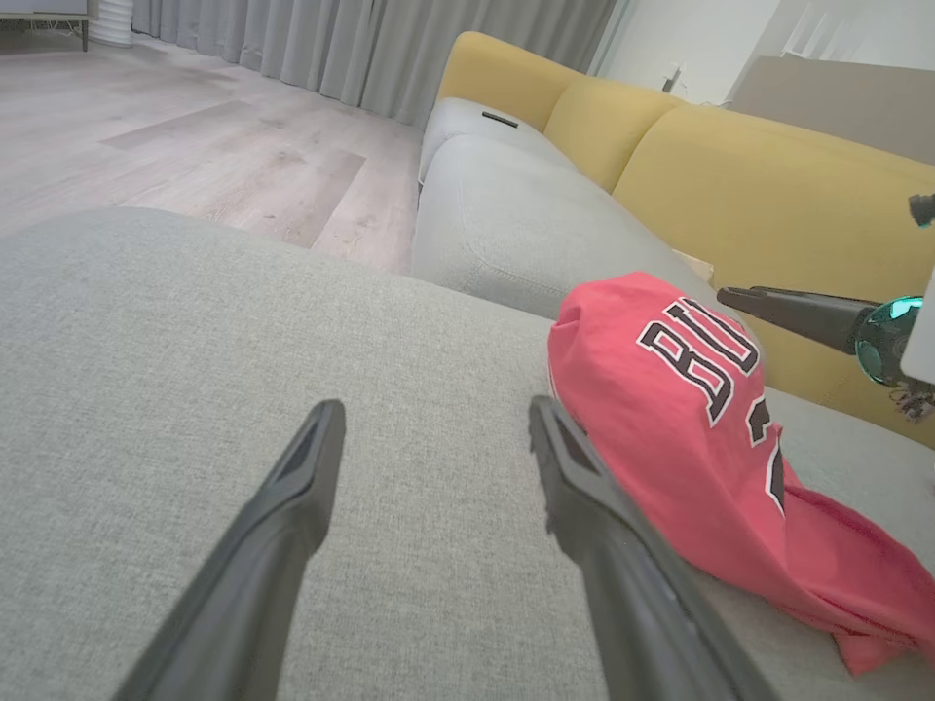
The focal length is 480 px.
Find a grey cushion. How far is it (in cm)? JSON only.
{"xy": [67, 392], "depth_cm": 21.8}
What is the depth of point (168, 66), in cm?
249.2
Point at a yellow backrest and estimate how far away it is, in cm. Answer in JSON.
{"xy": [777, 201], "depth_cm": 89.8}
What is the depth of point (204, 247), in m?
0.375
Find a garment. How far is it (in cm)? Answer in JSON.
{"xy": [655, 361], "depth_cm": 25.5}
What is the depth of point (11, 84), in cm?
155.9
